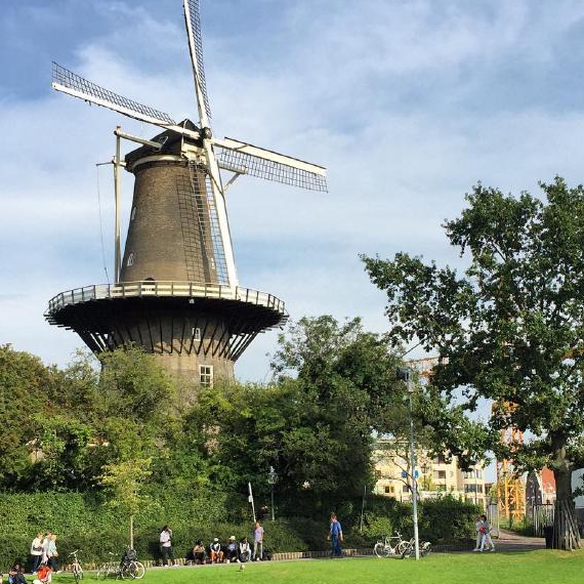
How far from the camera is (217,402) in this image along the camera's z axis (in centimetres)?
4465

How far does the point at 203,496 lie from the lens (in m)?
40.9

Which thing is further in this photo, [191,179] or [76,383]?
[191,179]

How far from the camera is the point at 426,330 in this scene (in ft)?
120

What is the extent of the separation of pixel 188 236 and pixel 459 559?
2754 cm

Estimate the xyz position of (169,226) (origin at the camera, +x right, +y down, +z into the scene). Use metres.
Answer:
(-7.11, -3.78, 52.98)

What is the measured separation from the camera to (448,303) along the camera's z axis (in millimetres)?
36659

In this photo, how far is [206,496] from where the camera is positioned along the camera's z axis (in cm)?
4104

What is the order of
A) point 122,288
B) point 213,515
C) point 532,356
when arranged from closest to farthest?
point 532,356 < point 213,515 < point 122,288

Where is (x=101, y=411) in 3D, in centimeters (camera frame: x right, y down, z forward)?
(-849, 533, 4084)

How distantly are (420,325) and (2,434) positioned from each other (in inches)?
666

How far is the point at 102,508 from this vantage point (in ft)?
124

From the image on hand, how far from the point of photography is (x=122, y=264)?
54.1m

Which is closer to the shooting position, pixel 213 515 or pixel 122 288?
pixel 213 515

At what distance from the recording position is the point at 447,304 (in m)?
36.6

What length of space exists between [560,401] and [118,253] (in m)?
30.5

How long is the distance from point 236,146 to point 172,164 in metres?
4.92

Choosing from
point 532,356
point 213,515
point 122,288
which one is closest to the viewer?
point 532,356

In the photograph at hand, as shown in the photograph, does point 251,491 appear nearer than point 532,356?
No

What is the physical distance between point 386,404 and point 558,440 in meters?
12.6

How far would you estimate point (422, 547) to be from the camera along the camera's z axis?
35232 mm

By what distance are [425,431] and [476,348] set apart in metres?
10.8

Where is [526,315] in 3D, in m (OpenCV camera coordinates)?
(8.60, 0.85, 33.57)
